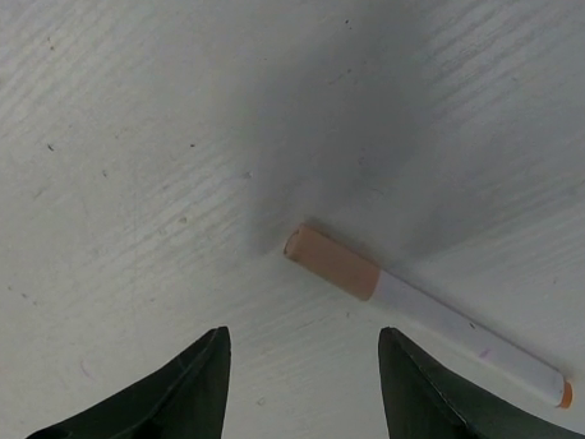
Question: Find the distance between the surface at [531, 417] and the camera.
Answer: roughly 7.6 cm

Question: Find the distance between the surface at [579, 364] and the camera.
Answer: roughly 18.1 cm

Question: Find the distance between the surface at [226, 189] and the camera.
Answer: roughly 15.6 cm

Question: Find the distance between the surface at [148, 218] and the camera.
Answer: roughly 16.5 cm

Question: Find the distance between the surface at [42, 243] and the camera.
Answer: roughly 17.4 cm

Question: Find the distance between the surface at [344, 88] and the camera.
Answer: roughly 13.7 cm

